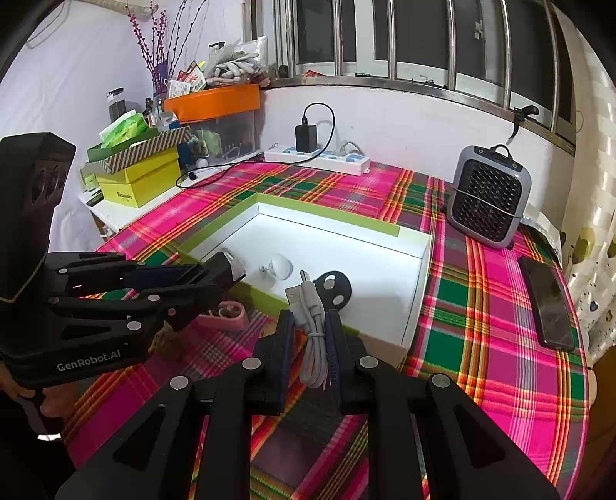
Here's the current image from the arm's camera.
point (130, 124) camera range: 0.414 m
3D dist point (155, 382) to point (443, 339): 0.258 m
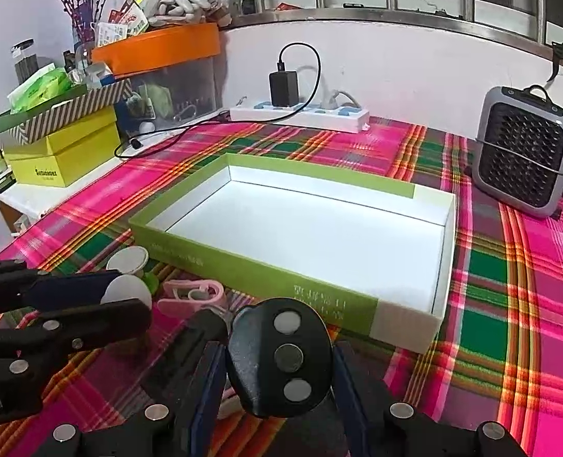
point (133, 58) camera range: 0.513 m
3D dist point (451, 455) to point (133, 58): 0.691 m
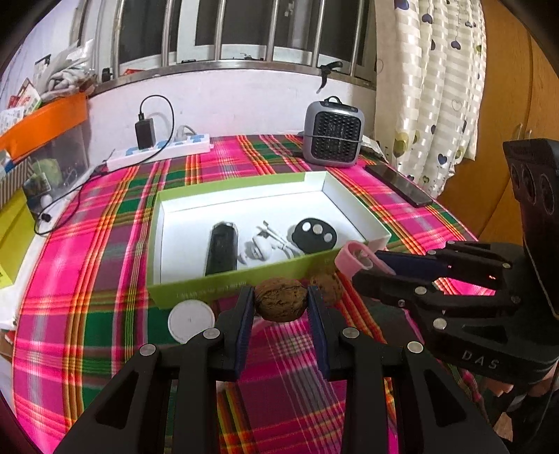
point (213, 161) camera range: 0.398 m
3D dist point (202, 162) to point (399, 395): 0.440 m
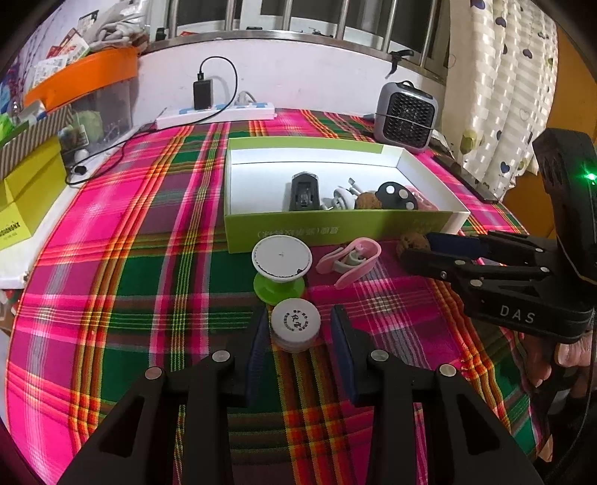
point (421, 263) camera range: 0.145 m
3D dist point (479, 166) to point (318, 441): 1.037 m
